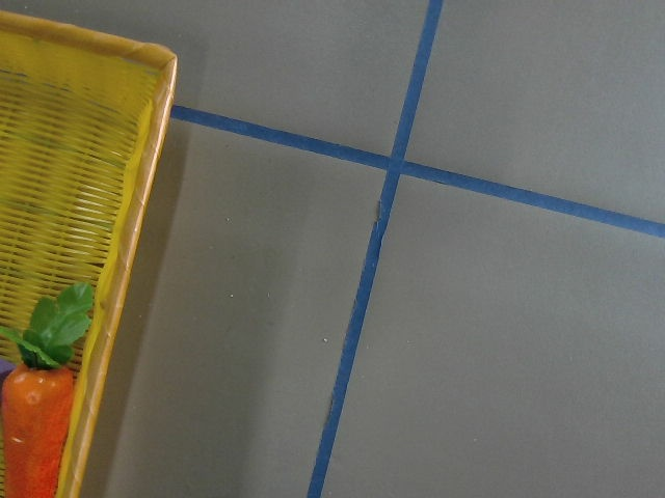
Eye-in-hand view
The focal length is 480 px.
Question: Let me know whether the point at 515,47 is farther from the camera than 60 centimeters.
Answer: no

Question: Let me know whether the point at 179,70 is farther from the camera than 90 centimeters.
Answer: no

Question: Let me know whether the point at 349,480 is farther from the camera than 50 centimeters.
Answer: no

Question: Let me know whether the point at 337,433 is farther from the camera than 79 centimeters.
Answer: no

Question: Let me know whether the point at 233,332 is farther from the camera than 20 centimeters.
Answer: yes

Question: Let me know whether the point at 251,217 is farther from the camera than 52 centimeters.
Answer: no

